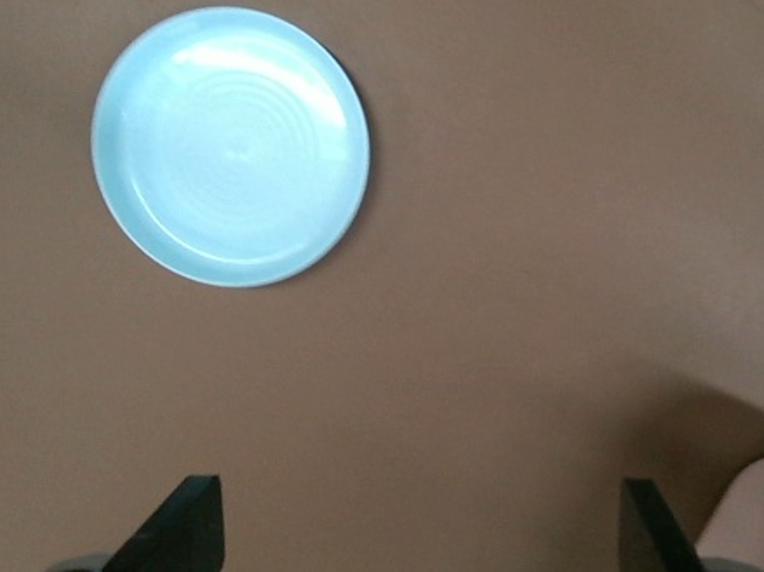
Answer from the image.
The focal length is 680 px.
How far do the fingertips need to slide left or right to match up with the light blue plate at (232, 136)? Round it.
Left: 0.15 metres
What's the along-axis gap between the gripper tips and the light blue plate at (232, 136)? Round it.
0.31 metres
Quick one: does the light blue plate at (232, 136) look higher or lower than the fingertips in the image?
Higher
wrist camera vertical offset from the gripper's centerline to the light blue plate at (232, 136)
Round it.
Up: 0.12 metres
